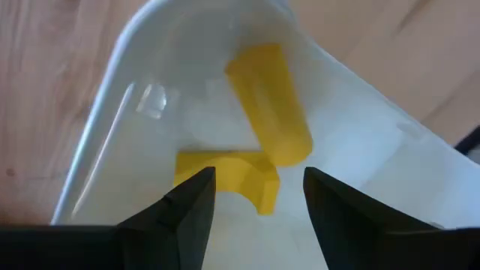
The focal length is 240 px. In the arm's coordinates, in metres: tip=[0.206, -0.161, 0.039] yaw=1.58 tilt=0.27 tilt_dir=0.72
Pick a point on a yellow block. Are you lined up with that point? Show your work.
Yellow block: pixel (245, 171)
Going straight down, the gripper lands at: (242, 123)
Error right in the image ~ 0.000 m
Error up in the image ~ -0.027 m
Image right, in the arm's axes = (cos(yaw), sin(yaw)) = (cos(1.58), sin(1.58)) = (-0.009, 1.000)
Image up, in the arm's axes = (-sin(yaw), cos(yaw)) = (-1.000, -0.009)
Move = error right * image right + error up * image up = 0.000 * (-0.009, 1.000) + (-0.027) * (-1.000, -0.009) = (0.027, 0.000) m
Goal = tip + move = (0.206, -0.161) + (0.027, 0.000) = (0.233, -0.161) m
Length of the move = sqrt(0.027**2 + 0.000**2) = 0.027 m
Lined up (within 0.02 m)? 0.027 >= 0.02, so no
